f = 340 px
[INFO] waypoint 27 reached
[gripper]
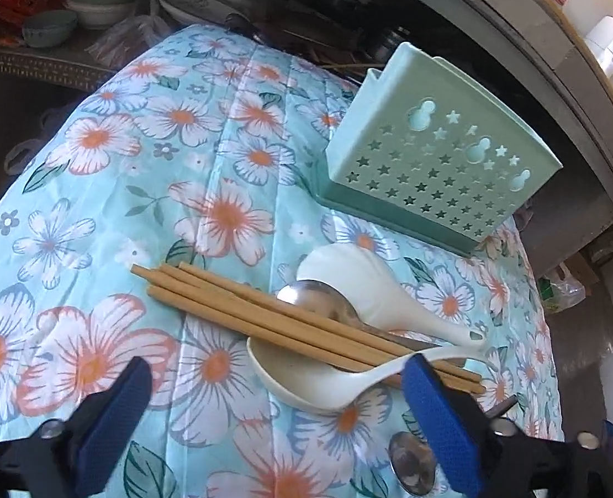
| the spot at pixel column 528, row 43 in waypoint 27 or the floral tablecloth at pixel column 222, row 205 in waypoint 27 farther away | the spot at pixel column 528, row 43 in waypoint 27 |
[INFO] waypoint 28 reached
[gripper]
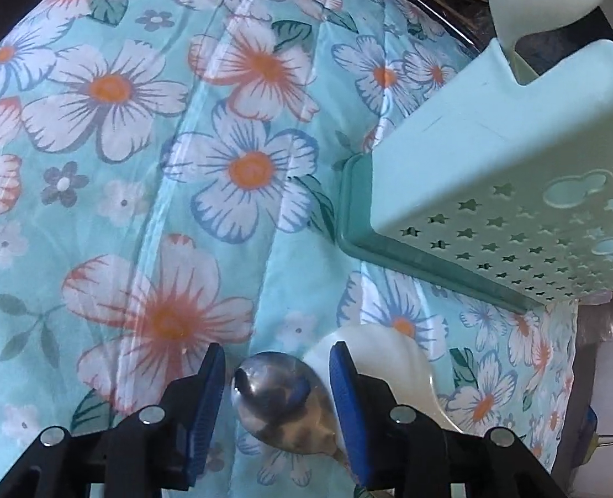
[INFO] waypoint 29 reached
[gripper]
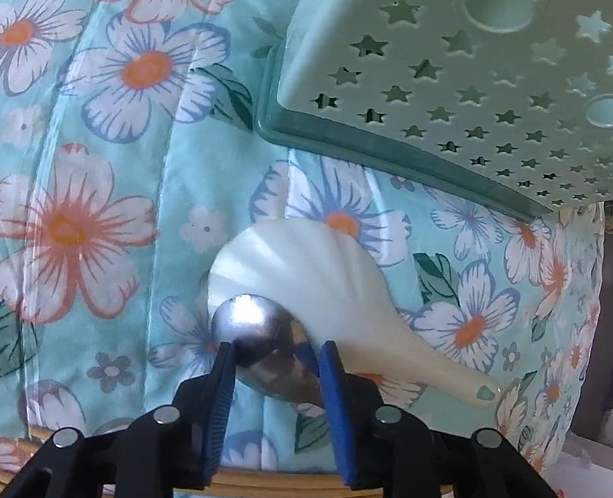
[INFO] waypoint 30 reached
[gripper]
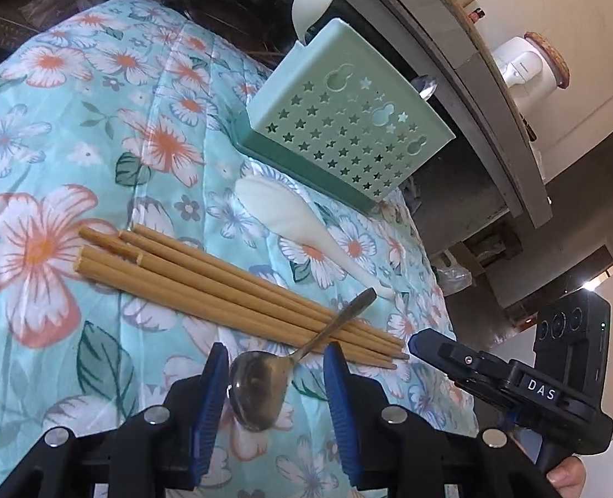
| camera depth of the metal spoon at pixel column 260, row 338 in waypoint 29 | 11.5 cm |
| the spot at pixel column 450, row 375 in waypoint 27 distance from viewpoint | 22.1 cm |
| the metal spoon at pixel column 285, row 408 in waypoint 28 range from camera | 11.8 cm |
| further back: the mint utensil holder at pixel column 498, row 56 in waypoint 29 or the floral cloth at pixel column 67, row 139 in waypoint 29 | the floral cloth |
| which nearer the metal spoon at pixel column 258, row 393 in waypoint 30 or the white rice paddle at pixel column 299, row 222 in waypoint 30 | the metal spoon |
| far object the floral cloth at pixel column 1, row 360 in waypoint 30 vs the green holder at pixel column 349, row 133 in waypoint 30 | the green holder |
